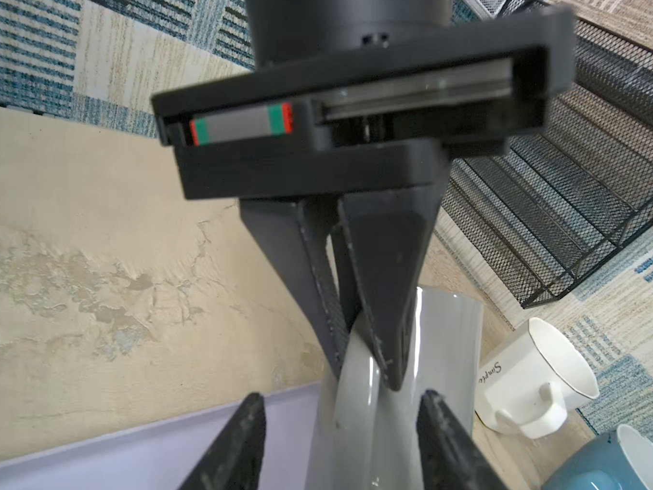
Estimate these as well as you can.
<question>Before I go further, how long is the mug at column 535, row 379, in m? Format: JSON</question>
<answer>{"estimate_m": 0.129}</answer>
